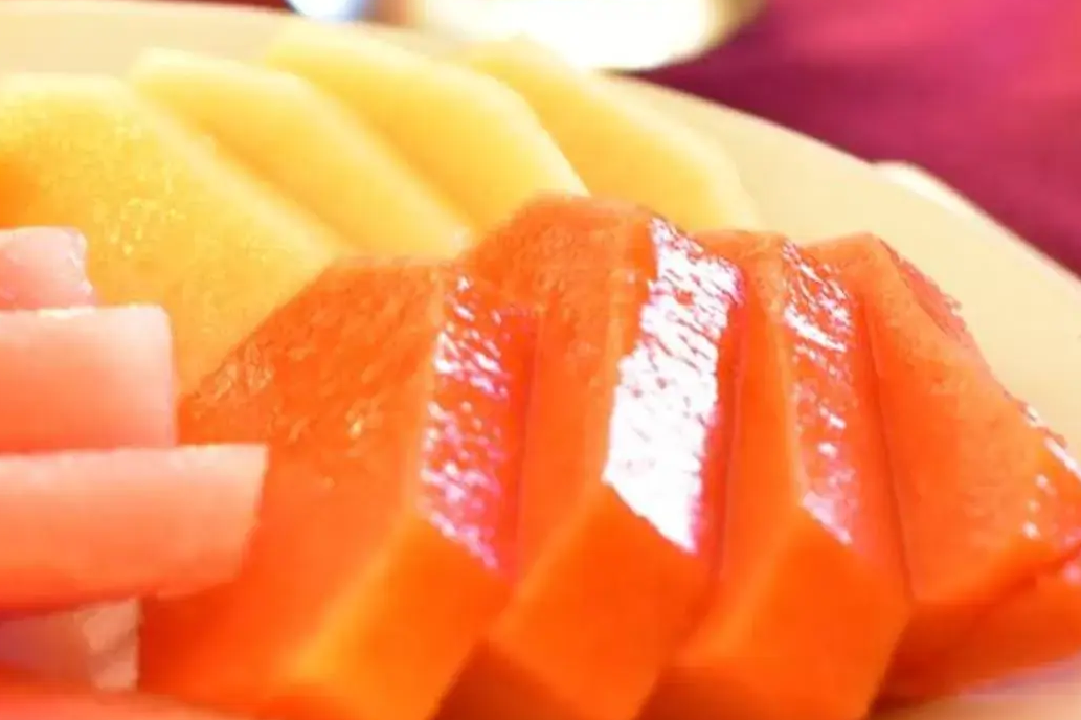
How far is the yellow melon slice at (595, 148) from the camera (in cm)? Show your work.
Edges: (465, 50), (756, 226)
Real size: about 3.6 cm
Apparent size = sqrt((756 - 465)^2 + (226 - 50)^2) = 340 px
Focal length: about 3100 px
Distance = focal length * real size / apparent size = 3100 * 3.6 / 340 = 32.8 cm
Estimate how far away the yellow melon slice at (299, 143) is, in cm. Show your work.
Edges: (174, 51), (449, 255)
Real size: about 3.6 cm
Apparent size = sqrt((449 - 174)^2 + (255 - 51)^2) = 342 px
Distance = focal length * real size / apparent size = 3100 * 3.6 / 342 = 32.6 cm
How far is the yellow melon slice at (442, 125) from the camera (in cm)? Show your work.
Edges: (302, 23), (528, 203)
Real size: about 3.1 cm
Apparent size = sqrt((528 - 302)^2 + (203 - 23)^2) = 289 px
Distance = focal length * real size / apparent size = 3100 * 3.1 / 289 = 33.3 cm
